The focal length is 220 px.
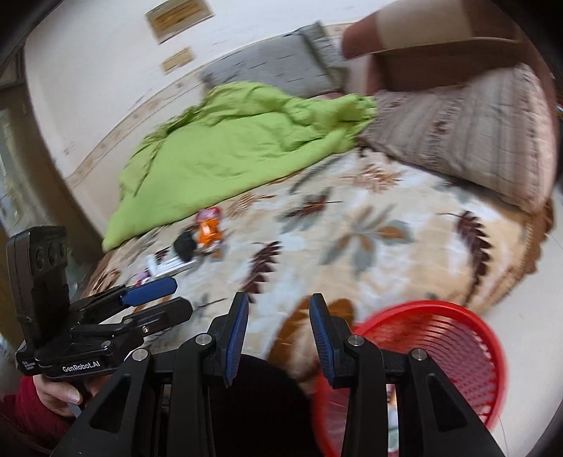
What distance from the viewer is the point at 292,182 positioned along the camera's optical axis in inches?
23.81

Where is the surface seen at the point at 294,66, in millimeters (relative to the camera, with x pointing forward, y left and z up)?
(714, -75, 776)

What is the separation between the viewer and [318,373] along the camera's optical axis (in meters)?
0.22

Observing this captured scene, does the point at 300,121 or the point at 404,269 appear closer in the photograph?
the point at 404,269

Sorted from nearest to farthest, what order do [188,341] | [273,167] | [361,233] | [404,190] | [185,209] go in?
[188,341] < [361,233] < [404,190] < [273,167] < [185,209]

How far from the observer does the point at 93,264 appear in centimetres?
100.3

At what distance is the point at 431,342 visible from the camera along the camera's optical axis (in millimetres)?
190

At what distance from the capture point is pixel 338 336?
8.3 cm

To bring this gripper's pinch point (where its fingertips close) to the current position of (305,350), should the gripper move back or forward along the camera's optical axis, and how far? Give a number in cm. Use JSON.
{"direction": "forward", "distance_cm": 11.4}

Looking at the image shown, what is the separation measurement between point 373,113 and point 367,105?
3.2 centimetres

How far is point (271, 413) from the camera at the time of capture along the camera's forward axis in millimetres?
181

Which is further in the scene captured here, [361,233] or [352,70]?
[352,70]

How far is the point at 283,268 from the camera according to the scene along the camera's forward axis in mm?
344

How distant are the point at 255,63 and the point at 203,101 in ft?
0.99

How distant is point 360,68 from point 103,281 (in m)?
1.34

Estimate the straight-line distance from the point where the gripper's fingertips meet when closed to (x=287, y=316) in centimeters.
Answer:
15.9

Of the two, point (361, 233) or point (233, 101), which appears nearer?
point (361, 233)

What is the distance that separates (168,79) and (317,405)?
4.303ft

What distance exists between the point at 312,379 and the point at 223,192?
62.0 cm

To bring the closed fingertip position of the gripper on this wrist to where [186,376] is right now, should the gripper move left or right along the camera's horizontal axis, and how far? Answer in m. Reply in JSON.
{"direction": "left", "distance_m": 0.030}

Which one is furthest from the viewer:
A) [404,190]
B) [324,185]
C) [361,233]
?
[324,185]

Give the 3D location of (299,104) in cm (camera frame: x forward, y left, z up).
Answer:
(67.0, -7.9, 50.8)

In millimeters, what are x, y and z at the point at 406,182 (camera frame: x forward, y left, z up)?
(391, -276, 131)

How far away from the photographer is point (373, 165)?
1.553 feet

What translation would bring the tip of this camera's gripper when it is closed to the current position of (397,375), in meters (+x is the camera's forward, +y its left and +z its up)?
(-0.068, -0.044, -0.014)

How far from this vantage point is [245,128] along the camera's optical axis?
2.421 ft
